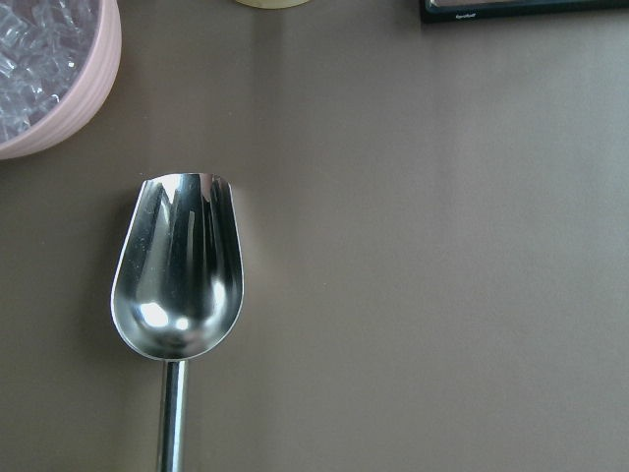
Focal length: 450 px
The estimated depth of the spot at pixel (327, 287) from the camera is 368 mm.
The distance from the spot at pixel (471, 389) to the spot at pixel (96, 308) is 310 mm.
Seen from the camera, the spot at pixel (213, 98) lies at a depth of 378 mm.
The spot at pixel (319, 131) appears at a camera distance of 374 mm.
Relative to the camera, the spot at pixel (96, 308) sits at a depth of 372 mm.
